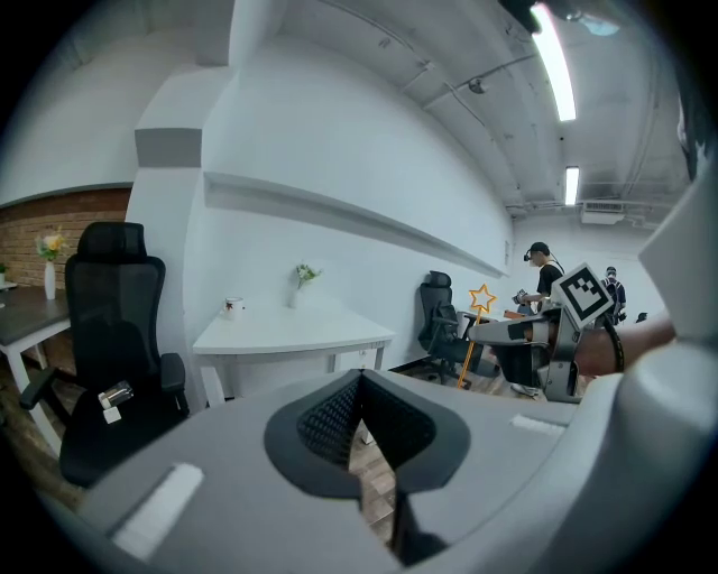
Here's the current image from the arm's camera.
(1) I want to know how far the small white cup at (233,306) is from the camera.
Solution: Approx. 623mm
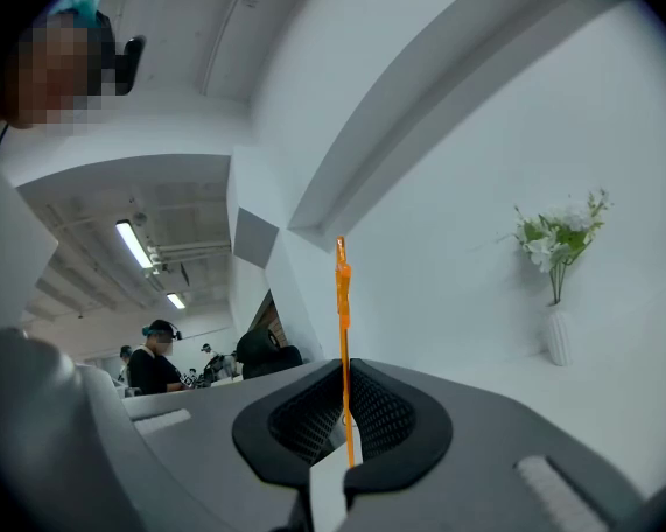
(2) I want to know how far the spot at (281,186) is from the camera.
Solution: Approx. 760mm
